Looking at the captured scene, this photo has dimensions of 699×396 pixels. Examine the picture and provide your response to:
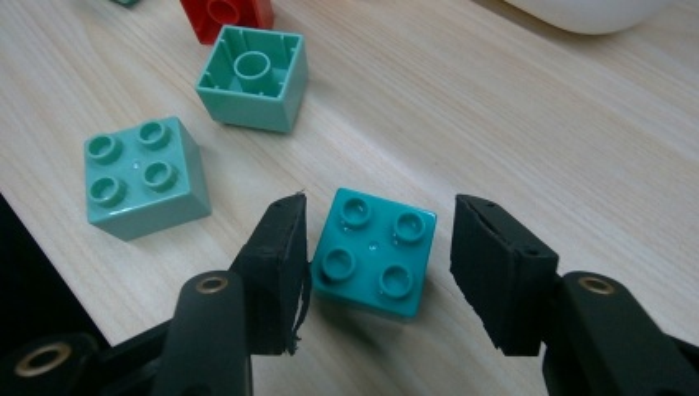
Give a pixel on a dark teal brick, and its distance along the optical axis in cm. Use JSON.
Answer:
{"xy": [375, 251], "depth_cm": 10.8}

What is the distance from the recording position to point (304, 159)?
0.137m

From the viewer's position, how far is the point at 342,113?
146 mm

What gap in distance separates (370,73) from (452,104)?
3.8 cm

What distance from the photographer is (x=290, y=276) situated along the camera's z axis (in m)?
0.076

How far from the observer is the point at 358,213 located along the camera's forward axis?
11.4 centimetres

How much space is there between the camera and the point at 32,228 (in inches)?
4.96

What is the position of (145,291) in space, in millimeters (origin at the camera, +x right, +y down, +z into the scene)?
(-67, 31, 117)

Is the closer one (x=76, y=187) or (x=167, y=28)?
(x=76, y=187)

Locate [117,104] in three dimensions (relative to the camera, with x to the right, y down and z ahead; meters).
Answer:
(-0.096, -0.039, 0.148)

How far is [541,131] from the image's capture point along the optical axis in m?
0.142

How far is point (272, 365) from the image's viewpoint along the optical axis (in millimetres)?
108

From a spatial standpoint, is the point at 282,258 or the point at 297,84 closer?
the point at 282,258

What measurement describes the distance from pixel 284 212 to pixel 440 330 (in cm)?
6.3

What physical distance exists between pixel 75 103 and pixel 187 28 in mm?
58

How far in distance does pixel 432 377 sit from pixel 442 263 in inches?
1.38

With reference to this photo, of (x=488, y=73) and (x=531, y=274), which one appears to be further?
(x=488, y=73)

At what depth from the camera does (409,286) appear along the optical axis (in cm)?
10.1
